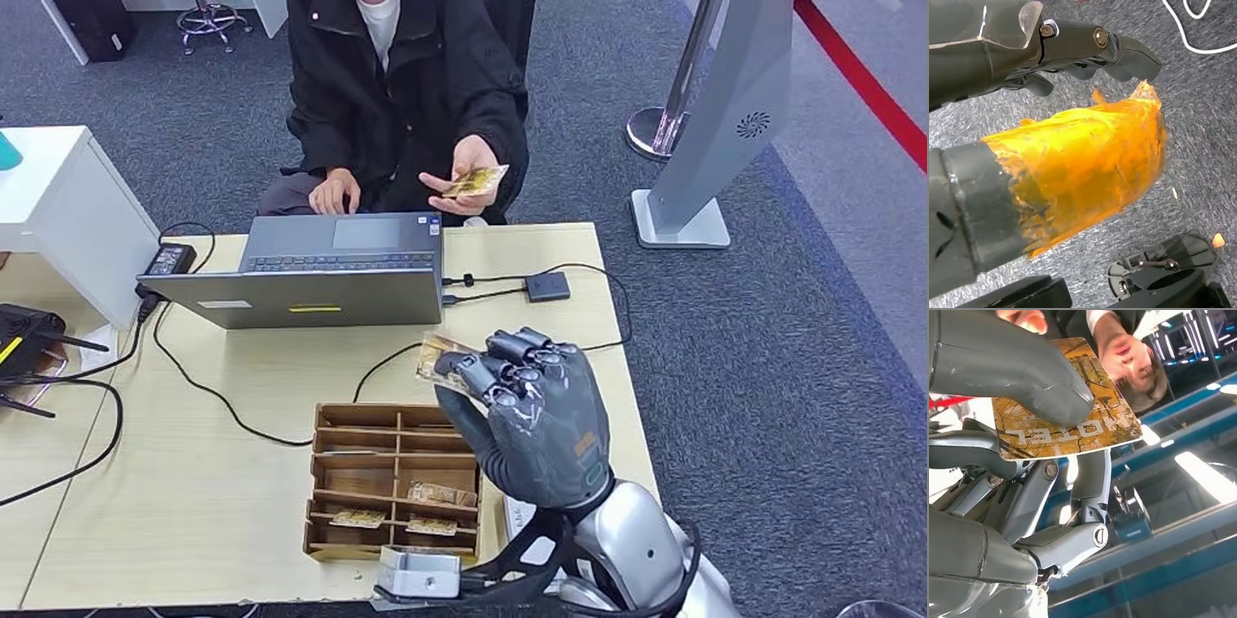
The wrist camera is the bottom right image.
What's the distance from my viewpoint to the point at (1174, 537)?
248.1 cm
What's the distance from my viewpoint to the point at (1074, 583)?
265.9 cm
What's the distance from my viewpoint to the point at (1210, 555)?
234.6 cm
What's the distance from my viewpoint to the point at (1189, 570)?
237.1 cm
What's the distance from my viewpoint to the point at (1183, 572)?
237.6 cm
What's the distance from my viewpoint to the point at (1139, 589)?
243.0 cm
